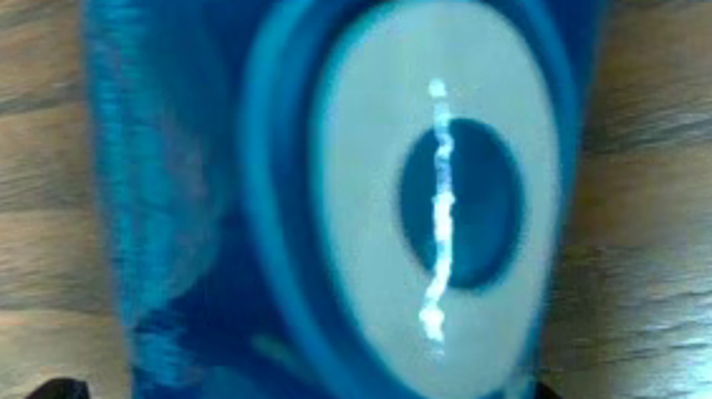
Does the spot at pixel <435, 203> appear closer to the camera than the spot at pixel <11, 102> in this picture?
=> Yep.
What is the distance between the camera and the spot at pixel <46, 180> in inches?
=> 4.2 inches.
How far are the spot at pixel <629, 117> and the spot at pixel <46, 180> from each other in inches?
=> 2.9 inches.
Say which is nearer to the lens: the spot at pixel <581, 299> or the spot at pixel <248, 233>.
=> The spot at pixel <248, 233>.
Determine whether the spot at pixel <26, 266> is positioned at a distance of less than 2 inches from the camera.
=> Nope.
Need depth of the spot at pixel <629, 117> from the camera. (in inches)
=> 3.6 inches.
